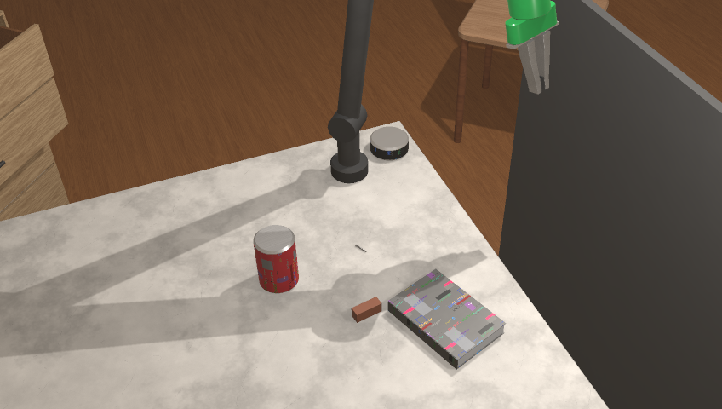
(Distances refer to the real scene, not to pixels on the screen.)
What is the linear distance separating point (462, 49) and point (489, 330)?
1.55 m

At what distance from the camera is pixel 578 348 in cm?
205.9

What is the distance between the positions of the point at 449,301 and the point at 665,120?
0.52m

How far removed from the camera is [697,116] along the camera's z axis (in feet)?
4.65

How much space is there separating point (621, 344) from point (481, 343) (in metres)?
0.61

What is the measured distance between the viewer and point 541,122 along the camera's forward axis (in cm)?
193.5

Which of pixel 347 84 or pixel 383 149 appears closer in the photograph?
pixel 347 84

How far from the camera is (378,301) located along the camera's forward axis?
1.46 m

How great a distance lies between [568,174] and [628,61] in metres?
0.38

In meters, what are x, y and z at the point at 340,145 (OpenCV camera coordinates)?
(-0.043, -0.122, 1.694)

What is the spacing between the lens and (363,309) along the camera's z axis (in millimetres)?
1446

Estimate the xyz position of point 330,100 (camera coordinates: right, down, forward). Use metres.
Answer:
(-0.119, -0.408, 3.241)

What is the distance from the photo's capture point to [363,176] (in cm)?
173.5

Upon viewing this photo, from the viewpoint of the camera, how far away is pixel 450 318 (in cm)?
142.3

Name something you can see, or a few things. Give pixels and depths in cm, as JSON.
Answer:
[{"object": "can", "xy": [389, 143], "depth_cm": 177.8}]

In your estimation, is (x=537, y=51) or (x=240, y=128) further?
(x=240, y=128)

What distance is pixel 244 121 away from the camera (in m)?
3.15
